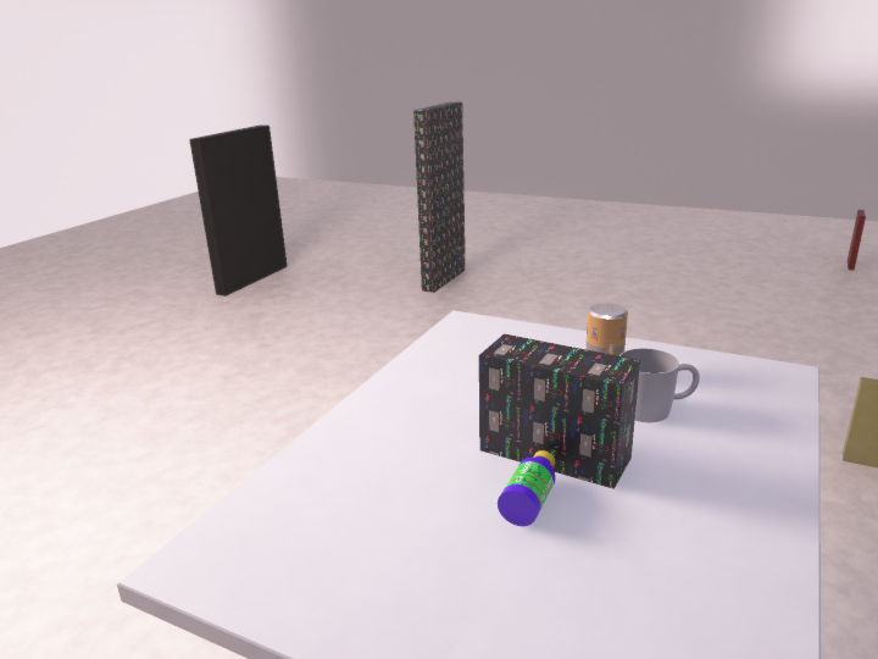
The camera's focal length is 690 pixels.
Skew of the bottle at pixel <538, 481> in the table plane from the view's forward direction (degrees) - 26°
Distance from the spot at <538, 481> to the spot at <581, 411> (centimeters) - 10.9 centimeters
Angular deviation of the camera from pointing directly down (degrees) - 66°
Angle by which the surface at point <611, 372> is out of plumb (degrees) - 90°
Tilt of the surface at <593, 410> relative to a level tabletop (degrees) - 90°
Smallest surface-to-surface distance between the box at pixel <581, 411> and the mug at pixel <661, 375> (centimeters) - 9.8 centimeters
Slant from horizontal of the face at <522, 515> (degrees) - 90°
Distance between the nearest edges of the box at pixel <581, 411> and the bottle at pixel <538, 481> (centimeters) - 1.3 centimeters
